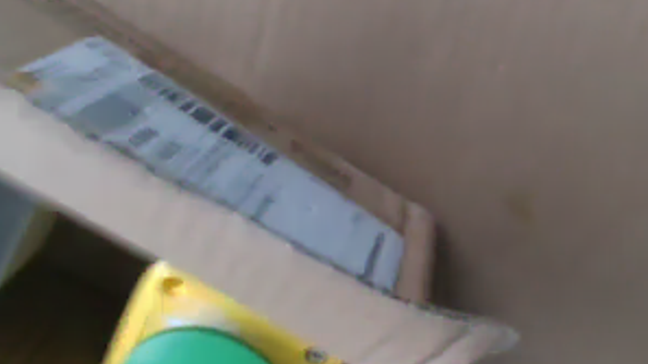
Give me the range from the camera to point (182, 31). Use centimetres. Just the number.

38.0

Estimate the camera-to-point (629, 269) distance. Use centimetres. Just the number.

37.5

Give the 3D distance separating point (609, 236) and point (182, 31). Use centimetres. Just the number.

18.0

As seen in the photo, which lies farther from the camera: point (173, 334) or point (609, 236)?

point (609, 236)

